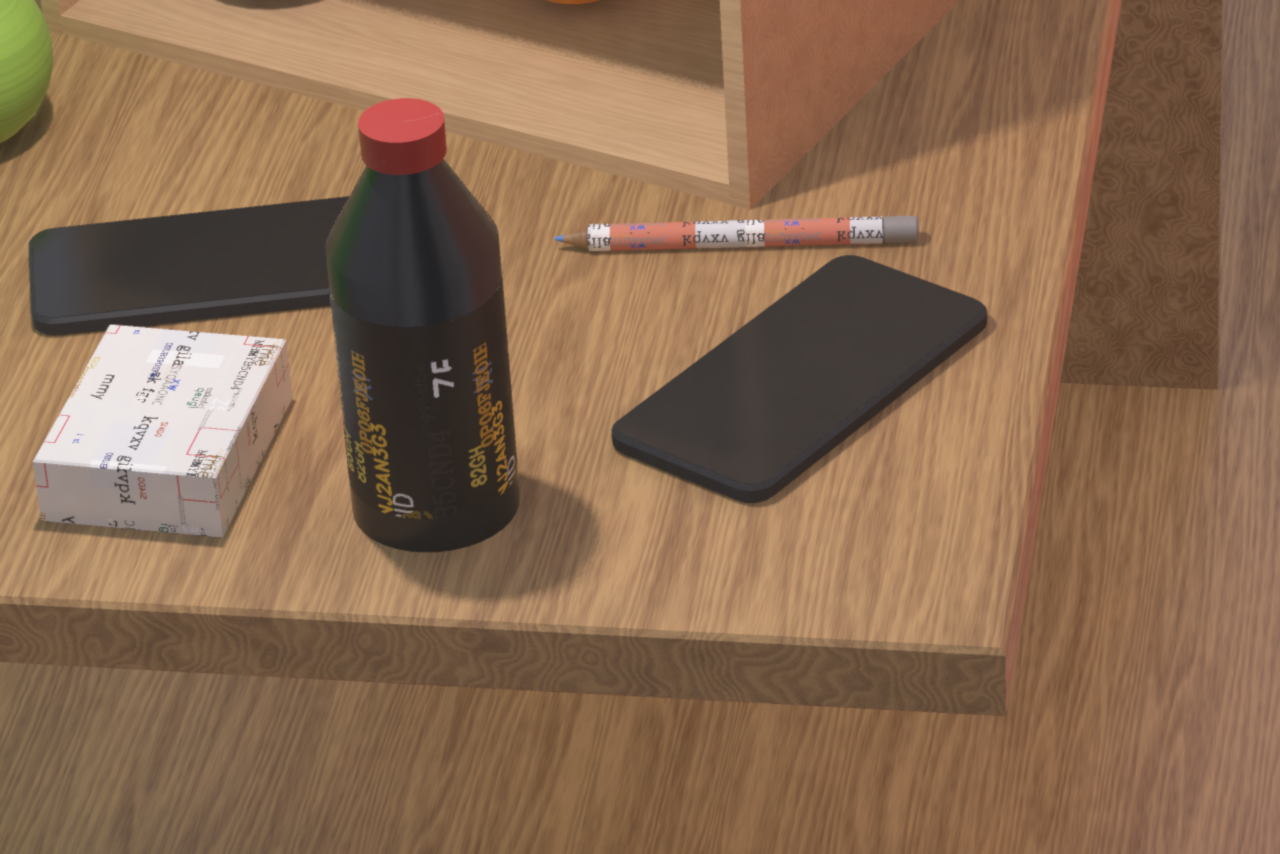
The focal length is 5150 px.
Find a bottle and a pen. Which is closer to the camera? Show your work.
Bottle: at (421, 342), depth ≈ 180.1 cm
Pen: at (745, 233), depth ≈ 200.3 cm
Compare the depths: 180.1 < 200.3
Answer: bottle
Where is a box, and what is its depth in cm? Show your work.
Position in the image: (163, 431)
Edges: (56, 420), (270, 440)
Size in pixels = √((270 − 56)² + (440 − 420)²) = 215 px
Real size ≈ 8.0 cm
Distance = focal length × real size ÷ size in pixels = 5150 × 8.0 ÷ 215 = 191.6 cm
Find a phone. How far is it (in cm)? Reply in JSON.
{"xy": [181, 267], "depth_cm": 200.4}
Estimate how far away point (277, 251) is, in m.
2.010
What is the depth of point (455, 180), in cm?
179.8
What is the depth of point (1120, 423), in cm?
298.1
